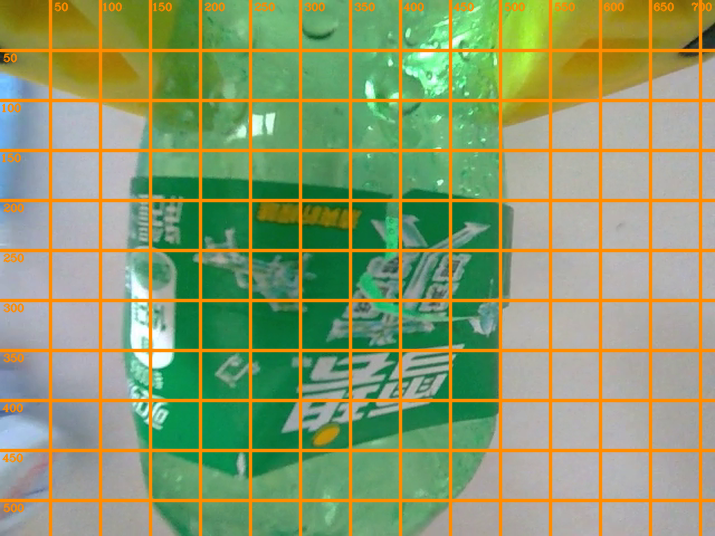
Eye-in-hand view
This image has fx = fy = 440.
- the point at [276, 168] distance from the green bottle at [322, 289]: 1.8 cm
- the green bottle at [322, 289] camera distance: 5.7 cm
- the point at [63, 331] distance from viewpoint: 15.4 cm
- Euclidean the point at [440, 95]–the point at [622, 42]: 2.8 cm
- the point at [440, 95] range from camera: 6.9 cm
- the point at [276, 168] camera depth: 6.1 cm
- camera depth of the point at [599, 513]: 12.7 cm
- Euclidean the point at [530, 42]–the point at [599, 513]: 13.0 cm
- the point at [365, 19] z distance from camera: 6.6 cm
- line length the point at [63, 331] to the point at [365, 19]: 15.0 cm
